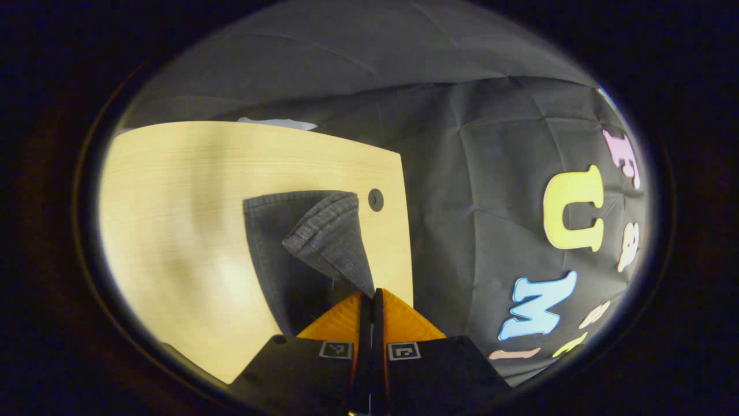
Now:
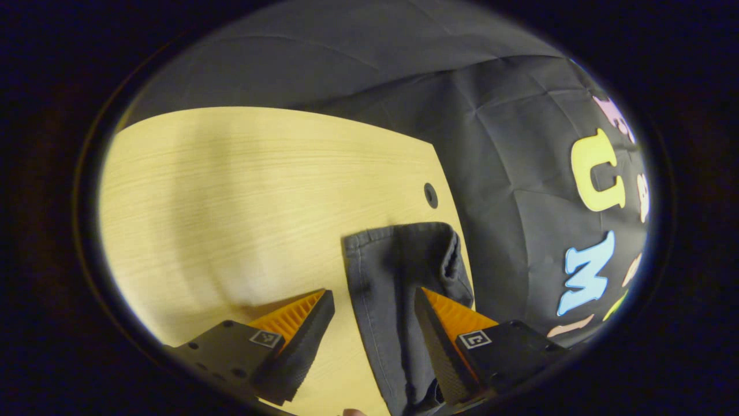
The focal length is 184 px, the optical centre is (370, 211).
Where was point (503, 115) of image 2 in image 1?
[485, 136]
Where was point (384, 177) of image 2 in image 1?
[324, 182]
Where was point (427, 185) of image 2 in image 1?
[374, 190]
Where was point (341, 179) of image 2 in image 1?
[285, 181]
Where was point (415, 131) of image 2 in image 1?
[395, 138]
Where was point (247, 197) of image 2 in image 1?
[221, 188]
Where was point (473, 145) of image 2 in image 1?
[447, 161]
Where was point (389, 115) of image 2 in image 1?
[381, 119]
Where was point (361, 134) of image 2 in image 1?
[315, 146]
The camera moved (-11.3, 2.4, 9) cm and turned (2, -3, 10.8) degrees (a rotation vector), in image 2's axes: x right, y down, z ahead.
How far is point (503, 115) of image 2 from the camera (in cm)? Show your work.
Match in image 1: (485, 136)
Lens distortion: too large to triangulate
Depth by eye ≈ 55.1 cm
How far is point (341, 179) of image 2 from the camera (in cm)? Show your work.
Match in image 1: (285, 181)
Lens distortion: too large to triangulate
Depth by eye ≈ 23.6 cm
